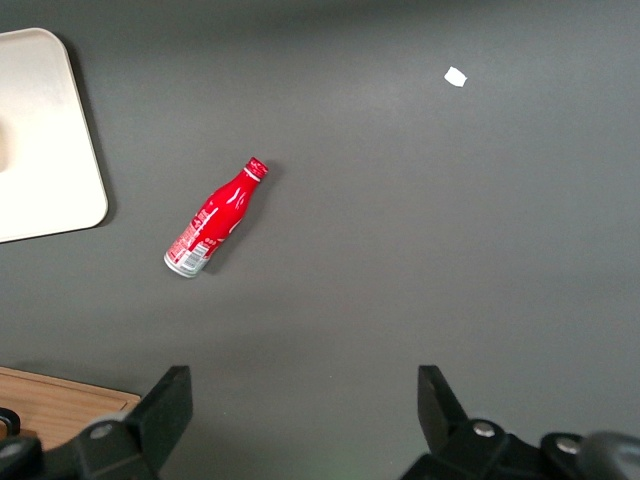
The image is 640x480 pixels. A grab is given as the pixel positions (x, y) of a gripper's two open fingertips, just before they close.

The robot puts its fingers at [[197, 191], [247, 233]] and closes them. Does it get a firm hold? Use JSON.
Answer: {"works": true}

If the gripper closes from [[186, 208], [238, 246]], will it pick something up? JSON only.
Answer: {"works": true}

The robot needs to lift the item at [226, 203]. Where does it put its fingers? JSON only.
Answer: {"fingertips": [[199, 199], [242, 231]]}

